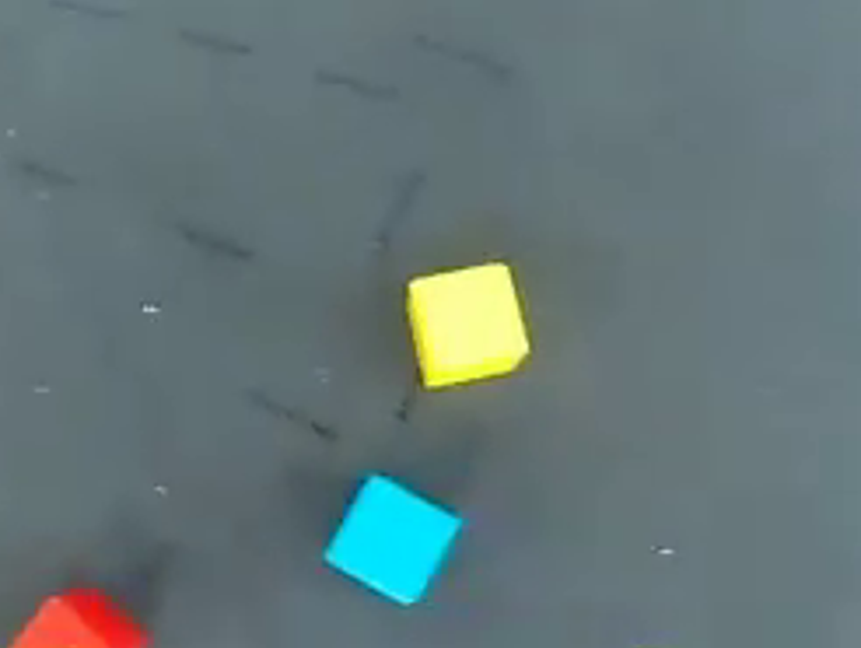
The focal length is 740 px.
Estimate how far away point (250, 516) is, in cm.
25.5
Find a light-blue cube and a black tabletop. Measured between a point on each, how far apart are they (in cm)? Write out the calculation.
Light-blue cube: at (397, 537), depth ≈ 22.1 cm
Black tabletop: at (708, 124), depth ≈ 27.0 cm
Difference in the image plane ≈ 20.5 cm
Depth difference = 27.0 - 22.1 = 4.9 cm
Distance = √(difference in the image plane² + depth difference²) = √(20.5² + 4.9²) = 21.1 cm
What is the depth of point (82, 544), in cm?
25.6
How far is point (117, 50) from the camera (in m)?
0.289
